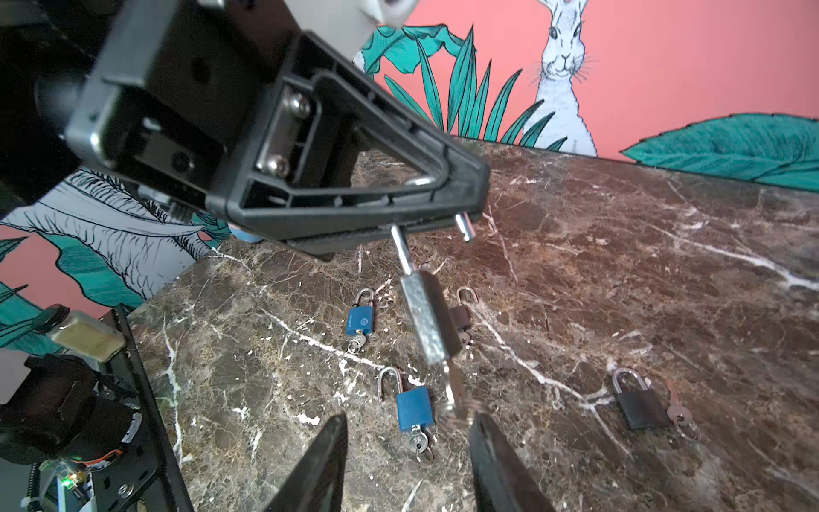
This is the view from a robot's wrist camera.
(1) After turning the image a quarter turn clockwise, would the small blue padlock at pixel [413, 404] sit above or below the key at pixel [681, 417]? Return JSON.
Solution: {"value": "above"}
(2) When pixel columns are numbered from the left, which object has the smaller column index, the small blue padlock at pixel [413, 404] or the key at pixel [681, 417]? Return JSON.
Solution: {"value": "the small blue padlock"}
